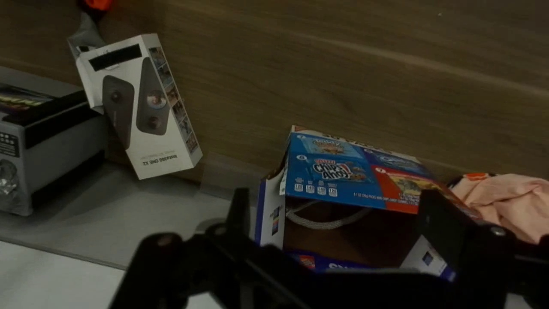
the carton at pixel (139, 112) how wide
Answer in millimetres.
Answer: 128
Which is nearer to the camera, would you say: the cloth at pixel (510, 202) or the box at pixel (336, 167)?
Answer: box
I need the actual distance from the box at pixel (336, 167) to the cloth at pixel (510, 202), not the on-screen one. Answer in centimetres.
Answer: 39.8
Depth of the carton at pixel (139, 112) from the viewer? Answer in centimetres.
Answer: 54.3
